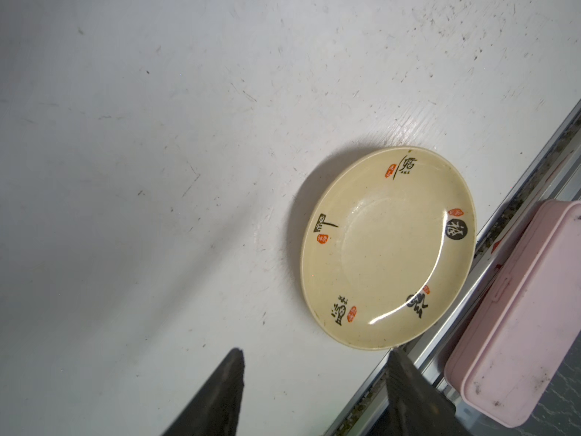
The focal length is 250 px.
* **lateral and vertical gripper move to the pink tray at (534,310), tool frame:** 7.9 inches to the right; 3.3 inches down
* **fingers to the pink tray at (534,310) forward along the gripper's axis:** 4.0 inches
